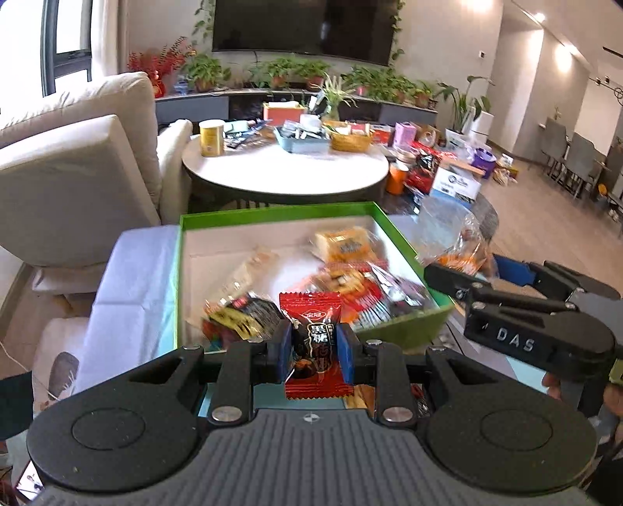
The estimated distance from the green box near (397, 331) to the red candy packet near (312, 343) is 15.0cm.
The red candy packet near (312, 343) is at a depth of 14.1cm.
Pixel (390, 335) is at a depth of 26.4cm.
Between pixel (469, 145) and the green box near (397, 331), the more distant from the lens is pixel (469, 145).
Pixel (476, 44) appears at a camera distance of 212.2cm.
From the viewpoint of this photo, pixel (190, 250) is 37.2cm away.
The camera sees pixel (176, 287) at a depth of 25.3cm.
